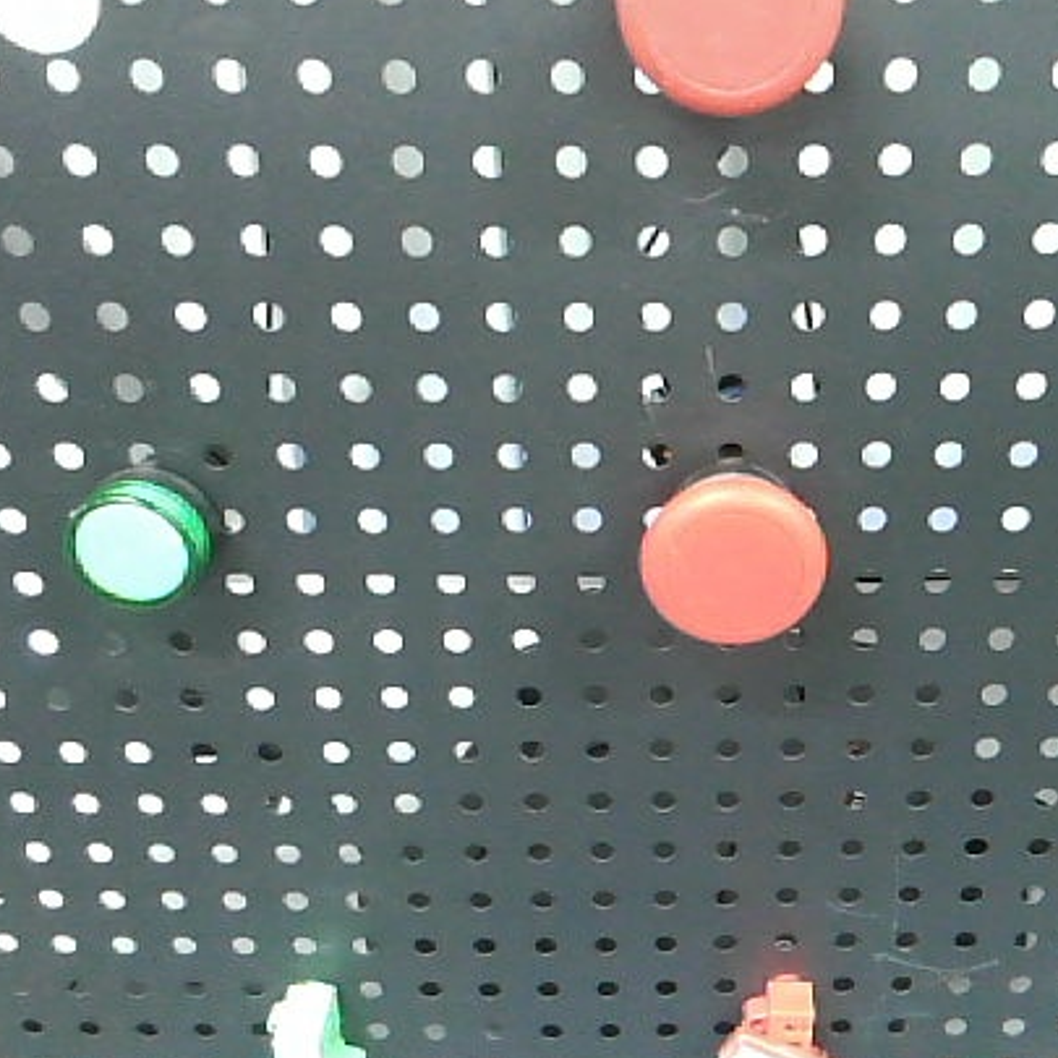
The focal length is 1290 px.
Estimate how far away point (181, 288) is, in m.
0.261
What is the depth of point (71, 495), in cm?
28.3
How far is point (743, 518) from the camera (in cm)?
25.8
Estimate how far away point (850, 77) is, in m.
0.245
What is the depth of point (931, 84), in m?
0.245
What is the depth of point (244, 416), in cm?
27.3
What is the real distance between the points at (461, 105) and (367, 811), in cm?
17.3
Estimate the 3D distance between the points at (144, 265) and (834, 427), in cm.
14.5
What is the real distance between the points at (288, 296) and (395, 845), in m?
0.143
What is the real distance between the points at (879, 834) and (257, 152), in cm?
21.3
